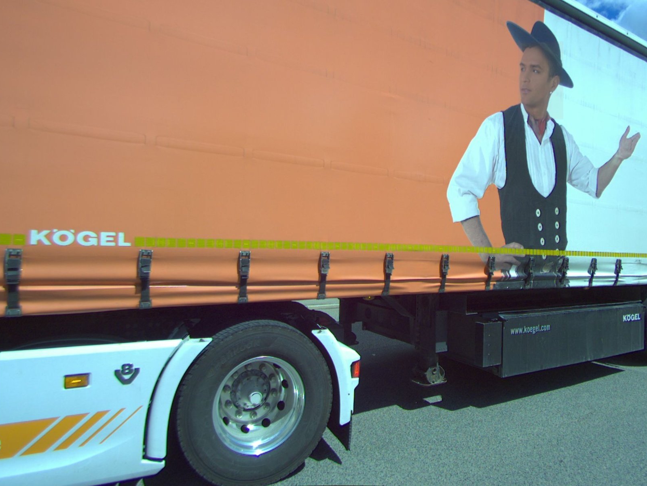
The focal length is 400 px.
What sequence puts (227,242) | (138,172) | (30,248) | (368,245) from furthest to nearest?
1. (368,245)
2. (227,242)
3. (138,172)
4. (30,248)

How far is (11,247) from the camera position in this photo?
1911mm

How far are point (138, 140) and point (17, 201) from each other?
70 centimetres

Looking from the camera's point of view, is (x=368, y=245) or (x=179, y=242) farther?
(x=368, y=245)

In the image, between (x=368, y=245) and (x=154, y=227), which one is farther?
(x=368, y=245)

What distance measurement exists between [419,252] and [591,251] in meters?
2.47

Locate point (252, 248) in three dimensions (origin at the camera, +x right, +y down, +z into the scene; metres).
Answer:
(-0.41, 0.03, 2.39)

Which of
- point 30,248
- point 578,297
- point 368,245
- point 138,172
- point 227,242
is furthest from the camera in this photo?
point 578,297

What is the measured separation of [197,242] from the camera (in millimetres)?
2242

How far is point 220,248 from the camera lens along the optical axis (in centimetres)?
232

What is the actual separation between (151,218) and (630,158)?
17.2 feet

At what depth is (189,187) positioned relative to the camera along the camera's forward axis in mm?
2275

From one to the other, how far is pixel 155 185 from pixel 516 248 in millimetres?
3158

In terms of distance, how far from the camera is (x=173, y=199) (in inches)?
88.8

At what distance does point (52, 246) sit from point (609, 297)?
258 inches

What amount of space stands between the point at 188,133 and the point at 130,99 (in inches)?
12.7

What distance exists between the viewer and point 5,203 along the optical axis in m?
2.18

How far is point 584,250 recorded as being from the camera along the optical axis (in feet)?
13.8

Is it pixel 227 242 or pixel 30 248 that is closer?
pixel 30 248

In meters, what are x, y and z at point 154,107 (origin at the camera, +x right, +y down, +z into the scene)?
(-0.91, -0.70, 2.20)

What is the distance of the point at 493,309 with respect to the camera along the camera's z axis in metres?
4.23

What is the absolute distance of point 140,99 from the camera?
2.19 metres

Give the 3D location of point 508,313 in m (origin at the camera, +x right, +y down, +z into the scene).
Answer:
(1.90, 0.69, 4.00)
